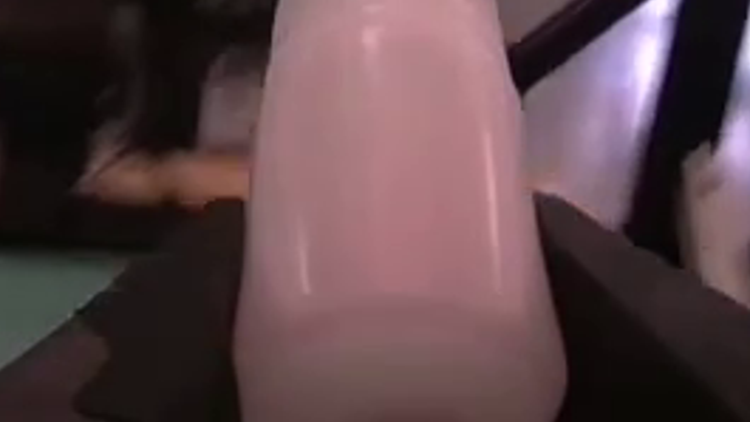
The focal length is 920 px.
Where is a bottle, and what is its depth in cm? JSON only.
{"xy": [397, 346], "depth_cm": 7.7}
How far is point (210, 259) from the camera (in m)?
0.088
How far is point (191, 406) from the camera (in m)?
0.072
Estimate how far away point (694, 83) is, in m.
0.510
